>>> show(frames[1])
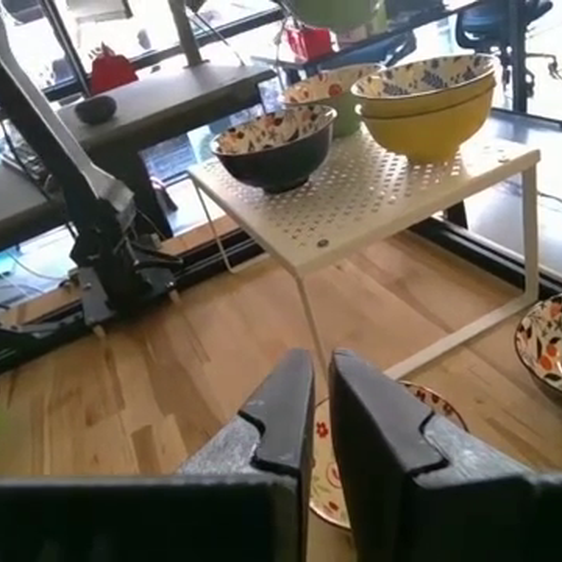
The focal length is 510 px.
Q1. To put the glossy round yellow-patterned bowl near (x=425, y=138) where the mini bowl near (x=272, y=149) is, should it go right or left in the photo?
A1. left

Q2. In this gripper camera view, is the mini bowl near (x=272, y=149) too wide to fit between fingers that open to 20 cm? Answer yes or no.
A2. no

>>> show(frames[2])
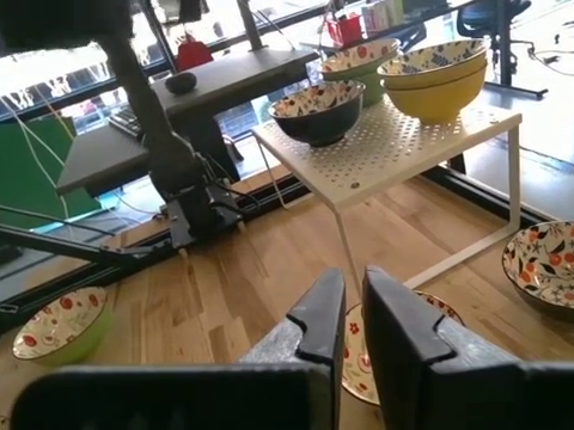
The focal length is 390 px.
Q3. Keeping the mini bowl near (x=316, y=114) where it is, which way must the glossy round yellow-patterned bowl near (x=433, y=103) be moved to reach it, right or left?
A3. left

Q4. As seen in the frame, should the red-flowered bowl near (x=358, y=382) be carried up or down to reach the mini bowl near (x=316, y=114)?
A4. up

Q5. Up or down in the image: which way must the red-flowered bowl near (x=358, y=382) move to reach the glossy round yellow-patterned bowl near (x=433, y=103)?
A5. up

